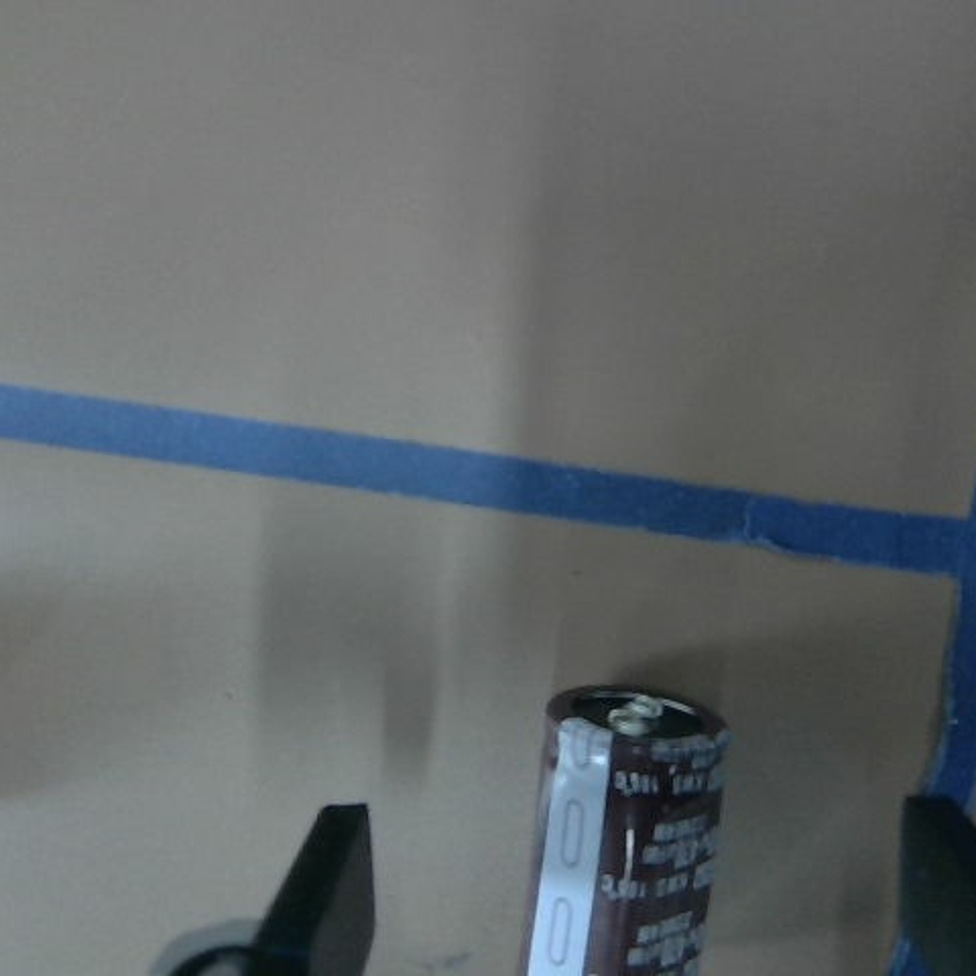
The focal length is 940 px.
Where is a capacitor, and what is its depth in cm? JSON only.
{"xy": [633, 846], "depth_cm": 14.1}
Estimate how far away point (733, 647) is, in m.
0.167
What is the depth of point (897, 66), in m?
0.158
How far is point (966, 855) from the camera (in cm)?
12.7
